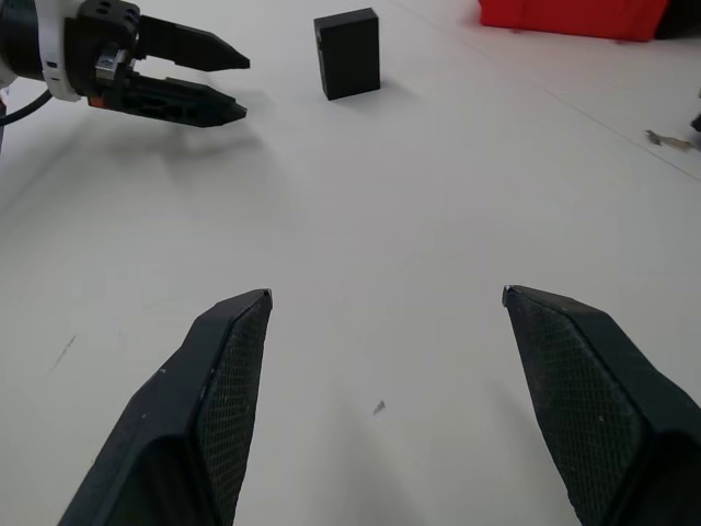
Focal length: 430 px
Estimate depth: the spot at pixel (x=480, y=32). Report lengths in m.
0.400 m
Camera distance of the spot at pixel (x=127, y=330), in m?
0.209 m
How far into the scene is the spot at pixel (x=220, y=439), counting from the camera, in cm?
6.6 cm
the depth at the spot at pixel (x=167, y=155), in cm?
30.4 cm
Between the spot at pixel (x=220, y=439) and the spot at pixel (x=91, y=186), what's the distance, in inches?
11.1 in
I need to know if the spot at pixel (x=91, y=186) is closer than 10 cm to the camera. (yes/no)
no
